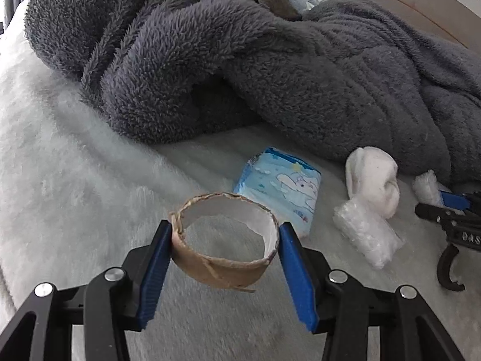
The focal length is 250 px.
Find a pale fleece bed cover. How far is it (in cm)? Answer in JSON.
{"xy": [73, 194], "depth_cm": 14.7}
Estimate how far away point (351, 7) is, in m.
0.361
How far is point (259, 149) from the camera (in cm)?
23.2
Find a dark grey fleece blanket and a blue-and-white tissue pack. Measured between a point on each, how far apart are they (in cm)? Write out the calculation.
Dark grey fleece blanket: at (155, 23), depth ≈ 14.3 cm
Blue-and-white tissue pack: at (276, 178), depth ≈ 19.1 cm
Gap in the image plane ≈ 13.4 cm
Depth gap = 19.1 - 14.3 = 4.8 cm
Total distance = √(gap in the image plane² + depth gap²) = √(13.4² + 4.8²) = 14.2 cm
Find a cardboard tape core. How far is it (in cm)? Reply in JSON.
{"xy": [223, 273], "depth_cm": 10.1}
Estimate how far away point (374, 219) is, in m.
0.169
